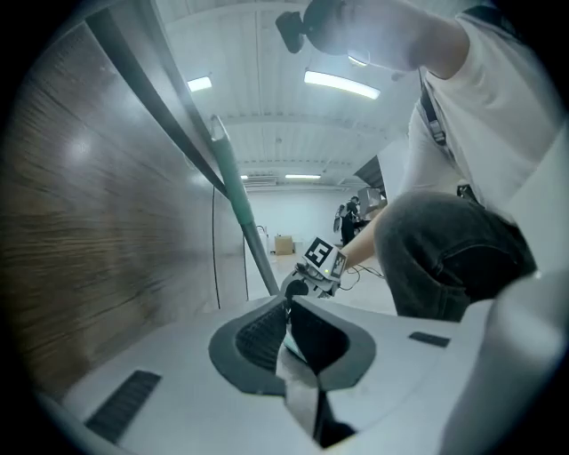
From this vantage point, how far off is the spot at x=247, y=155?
350 cm
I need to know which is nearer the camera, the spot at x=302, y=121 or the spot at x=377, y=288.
the spot at x=377, y=288
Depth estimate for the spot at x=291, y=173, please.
434 cm
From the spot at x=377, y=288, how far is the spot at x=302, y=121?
297 cm
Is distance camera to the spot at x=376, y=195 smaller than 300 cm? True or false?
false
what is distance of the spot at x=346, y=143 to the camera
306 cm
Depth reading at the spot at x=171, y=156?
14 cm
